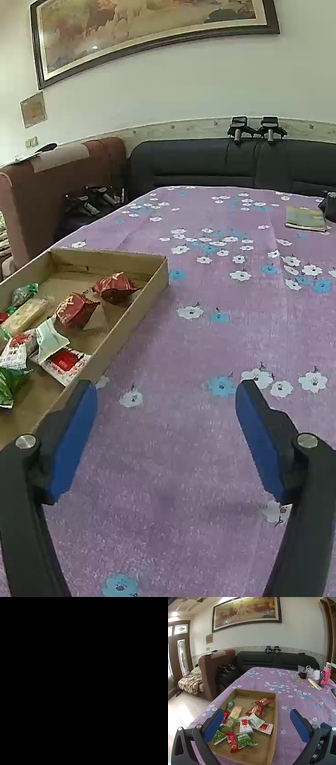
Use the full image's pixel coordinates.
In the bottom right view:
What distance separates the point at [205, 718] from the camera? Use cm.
Approximately 24.9 cm
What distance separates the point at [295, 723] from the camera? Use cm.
Approximately 8.0 cm
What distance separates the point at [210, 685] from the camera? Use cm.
Approximately 130.9 cm
